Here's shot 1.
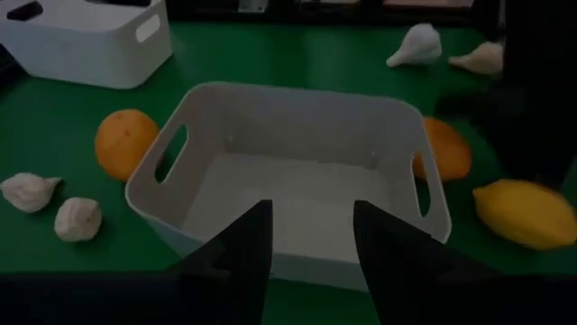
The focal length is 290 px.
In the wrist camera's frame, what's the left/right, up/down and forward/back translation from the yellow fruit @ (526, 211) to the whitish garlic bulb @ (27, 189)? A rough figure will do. left by 42 cm, then up by 2 cm, then forward by 2 cm
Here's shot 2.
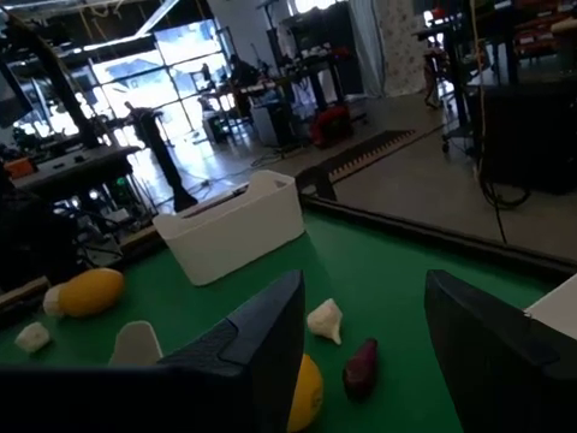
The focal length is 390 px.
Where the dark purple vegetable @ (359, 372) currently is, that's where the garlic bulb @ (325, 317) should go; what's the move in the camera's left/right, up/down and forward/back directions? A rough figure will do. right by 3 cm, then down by 2 cm, then back by 6 cm
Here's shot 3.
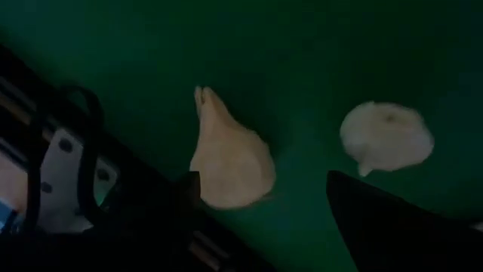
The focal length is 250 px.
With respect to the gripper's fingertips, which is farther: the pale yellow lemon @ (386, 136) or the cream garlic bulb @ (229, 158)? the pale yellow lemon
